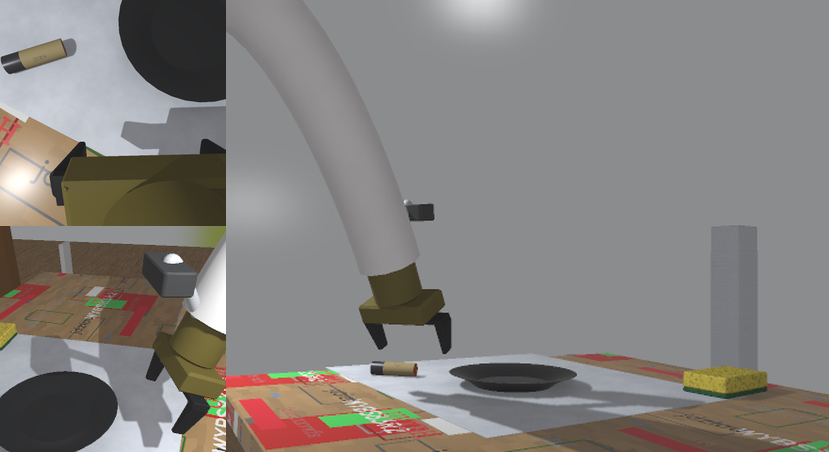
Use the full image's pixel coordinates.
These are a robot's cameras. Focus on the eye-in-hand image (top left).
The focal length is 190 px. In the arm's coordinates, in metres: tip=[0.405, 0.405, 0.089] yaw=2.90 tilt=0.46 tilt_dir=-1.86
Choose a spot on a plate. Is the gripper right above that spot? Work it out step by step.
Plate: at (196, 45)
Spot straight below the gripper: (135, 145)
Error right in the image: about 0.078 m
Error up in the image: about 0.119 m
Image right, in the arm's axes = (cos(yaw), sin(yaw)) = (cos(2.90), sin(2.90)) = (-0.971, 0.239)
Image up, in the arm's axes = (-sin(yaw), cos(yaw)) = (-0.239, -0.971)
Move = error right * image right + error up * image up = 0.078 * (-0.971, 0.239) + 0.119 * (-0.239, -0.971) = (-0.104, -0.097) m
Goal = tip + move = (0.405, 0.405) + (-0.104, -0.097) = (0.301, 0.308) m
Distance to move = sqrt((-0.104)^2 + (-0.097)^2) = 0.142 m
Lined up (within 0.02 m)? 0.142 >= 0.02, so no
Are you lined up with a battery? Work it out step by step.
Battery: at (34, 56)
Spot straight below the gripper: (135, 145)
Error right in the image: about -0.112 m
Error up in the image: about 0.101 m
Image right, in the arm's axes = (cos(yaw), sin(yaw)) = (cos(2.90), sin(2.90)) = (-0.971, 0.239)
Image up, in the arm's axes = (-sin(yaw), cos(yaw)) = (-0.239, -0.971)
Move = error right * image right + error up * image up = -0.112 * (-0.971, 0.239) + 0.101 * (-0.239, -0.971) = (0.085, -0.125) m
Goal = tip + move = (0.405, 0.405) + (0.085, -0.125) = (0.490, 0.280) m
Distance to move = sqrt(0.085^2 + (-0.125)^2) = 0.151 m
Lined up (within 0.02 m)? 0.151 >= 0.02, so no
